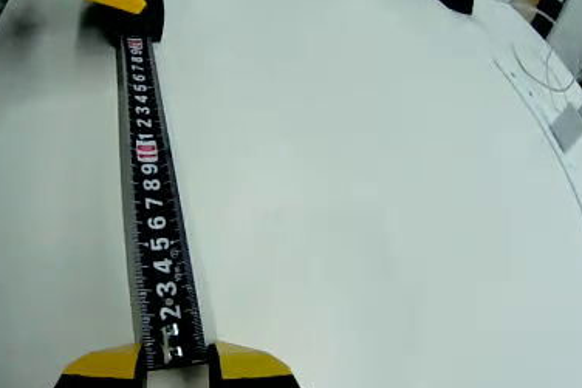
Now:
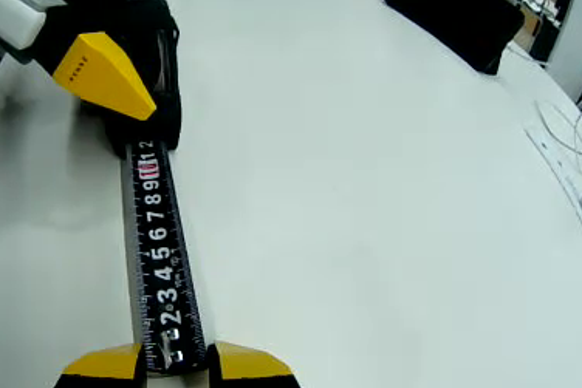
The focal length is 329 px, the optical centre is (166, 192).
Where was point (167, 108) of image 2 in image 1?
[154, 12]
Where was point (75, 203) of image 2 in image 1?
[79, 87]
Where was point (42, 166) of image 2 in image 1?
[52, 65]
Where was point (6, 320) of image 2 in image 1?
[21, 174]
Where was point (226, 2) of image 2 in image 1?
out of view
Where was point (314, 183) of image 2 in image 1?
[277, 70]
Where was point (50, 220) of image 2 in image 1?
[59, 100]
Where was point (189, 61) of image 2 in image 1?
out of view
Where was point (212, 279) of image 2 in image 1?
[189, 130]
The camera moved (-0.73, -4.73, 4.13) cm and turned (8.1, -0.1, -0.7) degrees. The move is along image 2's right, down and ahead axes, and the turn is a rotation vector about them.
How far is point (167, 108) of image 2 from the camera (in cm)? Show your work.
Same point in image 1: (154, 12)
Lens distortion: too large to triangulate
Depth ≈ 17.3 cm
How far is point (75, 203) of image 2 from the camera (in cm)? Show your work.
Same point in image 1: (79, 87)
Lens distortion: too large to triangulate
Depth ≈ 17.4 cm
